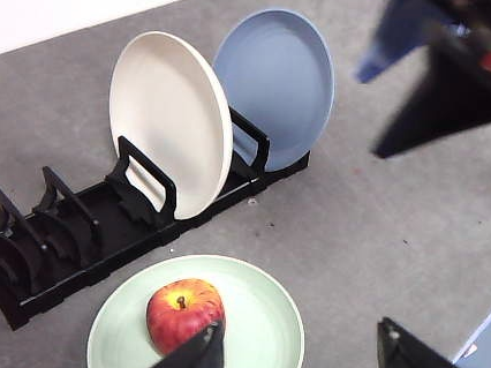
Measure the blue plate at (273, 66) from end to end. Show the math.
Real span ~ 18.2 cm
Endpoints: (246, 18), (315, 141)
Span in the image = sqrt((315 - 246)**2 + (141 - 18)**2) = 141 px
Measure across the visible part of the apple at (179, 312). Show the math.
Real span ~ 6.8 cm
Endpoints: (148, 329), (217, 292)
Span in the image = sqrt((217 - 148)**2 + (329 - 292)**2) = 78 px
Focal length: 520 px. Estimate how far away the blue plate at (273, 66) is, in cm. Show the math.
Depth = focal length * real span / span in the image = 520 * 18.2 / 141 = 67.1 cm
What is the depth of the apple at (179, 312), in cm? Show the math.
Depth = focal length * real span / span in the image = 520 * 6.8 / 78 = 45.3 cm
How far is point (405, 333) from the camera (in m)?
0.121
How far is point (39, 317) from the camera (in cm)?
51.6
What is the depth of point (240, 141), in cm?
68.1
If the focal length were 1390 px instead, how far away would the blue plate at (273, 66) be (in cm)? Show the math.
Depth = focal length * real span / span in the image = 1390 * 18.2 / 141 = 179.4 cm
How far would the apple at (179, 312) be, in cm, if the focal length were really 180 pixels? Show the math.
Depth = focal length * real span / span in the image = 180 * 6.8 / 78 = 15.7 cm
